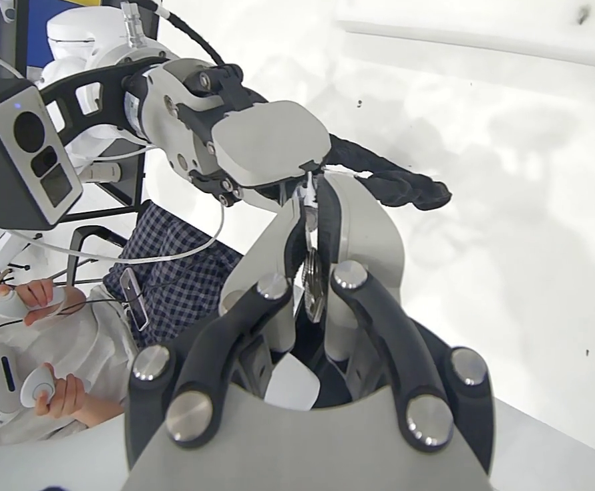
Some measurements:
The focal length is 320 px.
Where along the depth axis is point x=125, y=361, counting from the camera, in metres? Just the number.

0.853

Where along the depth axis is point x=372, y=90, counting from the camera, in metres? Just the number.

0.381

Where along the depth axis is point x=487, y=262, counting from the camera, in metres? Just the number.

0.355

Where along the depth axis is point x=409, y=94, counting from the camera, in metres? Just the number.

0.357

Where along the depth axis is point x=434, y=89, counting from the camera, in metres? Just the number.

0.338

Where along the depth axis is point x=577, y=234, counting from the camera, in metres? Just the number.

0.296

